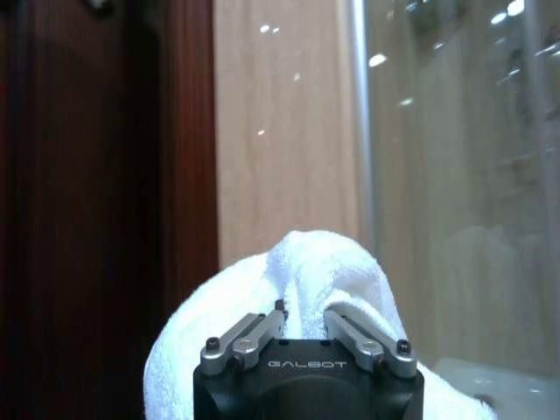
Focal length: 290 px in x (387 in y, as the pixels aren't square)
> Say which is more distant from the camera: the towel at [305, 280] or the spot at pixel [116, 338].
Between the spot at pixel [116, 338] and the towel at [305, 280], the one that lies farther from the camera is the spot at pixel [116, 338].
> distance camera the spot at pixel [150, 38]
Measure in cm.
In this image, the depth of the spot at pixel [150, 38] is roughly 47.6 cm.
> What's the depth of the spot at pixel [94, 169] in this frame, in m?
The distance between the lens and the spot at pixel [94, 169] is 0.411 m.
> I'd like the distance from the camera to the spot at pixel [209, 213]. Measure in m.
The distance between the lens and the spot at pixel [209, 213] is 0.419 m.
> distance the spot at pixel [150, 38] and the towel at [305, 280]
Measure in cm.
Going straight from the spot at pixel [150, 38] to the towel at [305, 280] covers 44.4 cm.
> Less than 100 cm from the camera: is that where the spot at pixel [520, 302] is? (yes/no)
yes
